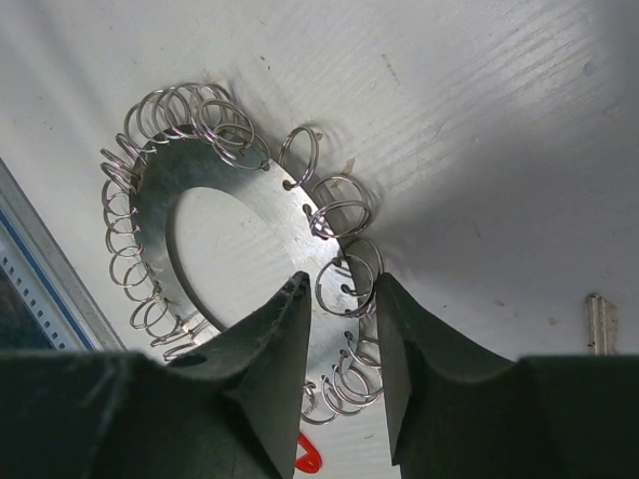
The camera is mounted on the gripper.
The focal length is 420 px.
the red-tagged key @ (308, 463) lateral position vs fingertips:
Left 0.02 metres
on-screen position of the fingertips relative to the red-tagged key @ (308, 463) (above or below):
Above
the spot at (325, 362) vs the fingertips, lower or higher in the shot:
Lower
